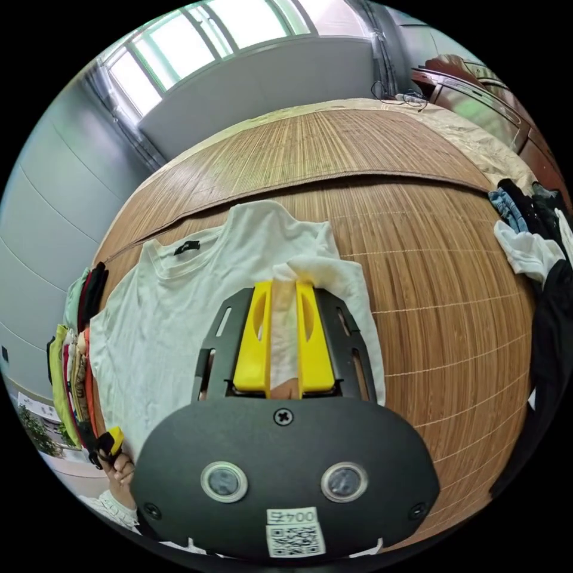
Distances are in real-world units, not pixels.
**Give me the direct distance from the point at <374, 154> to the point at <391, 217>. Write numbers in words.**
twenty-one centimetres

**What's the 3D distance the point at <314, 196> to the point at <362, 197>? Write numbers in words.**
eight centimetres

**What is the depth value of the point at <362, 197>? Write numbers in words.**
twenty-four centimetres

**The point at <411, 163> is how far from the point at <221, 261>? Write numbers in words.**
forty-four centimetres

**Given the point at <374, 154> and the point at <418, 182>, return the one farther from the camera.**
the point at <374, 154>

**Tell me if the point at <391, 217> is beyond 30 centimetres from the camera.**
no

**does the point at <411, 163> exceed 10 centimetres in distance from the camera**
yes

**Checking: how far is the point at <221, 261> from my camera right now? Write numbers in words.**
twenty-five centimetres

